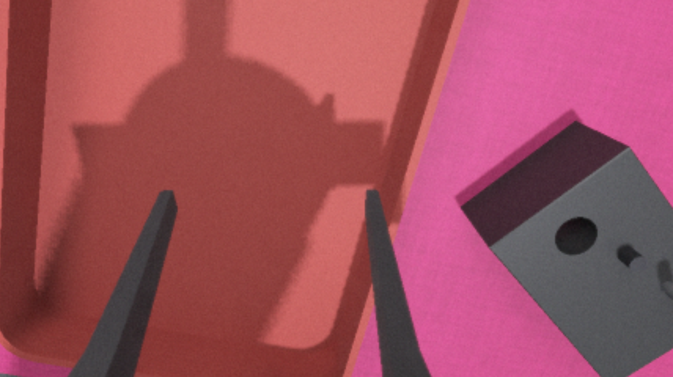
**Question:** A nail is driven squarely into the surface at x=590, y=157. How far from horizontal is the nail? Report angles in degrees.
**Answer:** roughly 0°

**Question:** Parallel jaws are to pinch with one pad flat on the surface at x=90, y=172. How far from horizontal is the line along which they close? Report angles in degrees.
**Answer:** roughly 90°

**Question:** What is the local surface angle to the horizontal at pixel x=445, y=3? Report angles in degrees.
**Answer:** roughly 90°

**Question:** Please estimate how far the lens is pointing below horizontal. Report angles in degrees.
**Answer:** roughly 67°

